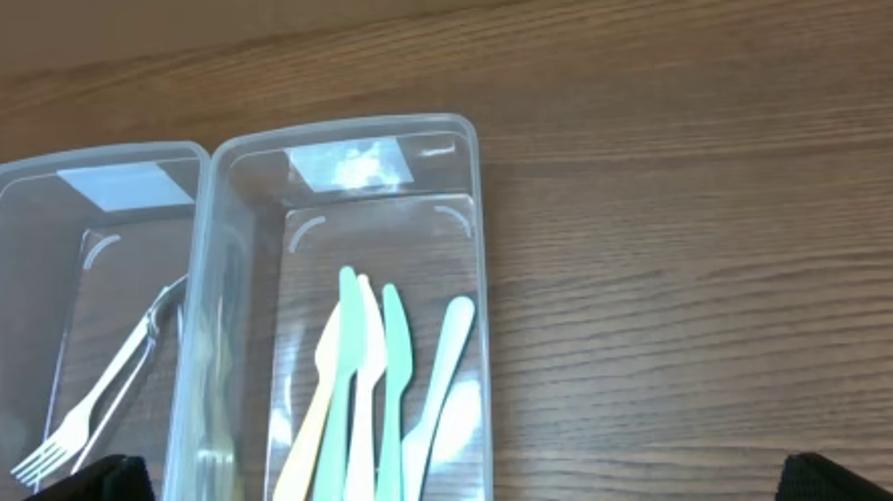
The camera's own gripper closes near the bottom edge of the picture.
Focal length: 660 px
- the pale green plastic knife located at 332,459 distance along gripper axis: 27.8 cm
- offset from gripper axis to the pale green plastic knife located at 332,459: Left 8.7 cm; down 25.5 cm
